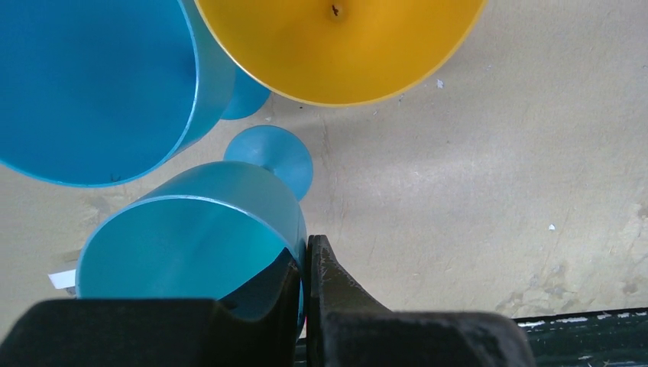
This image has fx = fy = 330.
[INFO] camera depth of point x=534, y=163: 0.270 m
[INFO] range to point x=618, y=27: 0.237 m
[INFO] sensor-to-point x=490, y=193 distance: 0.279 m
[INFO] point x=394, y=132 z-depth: 0.264 m
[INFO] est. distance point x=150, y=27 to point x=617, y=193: 0.367 m
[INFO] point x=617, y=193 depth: 0.278 m
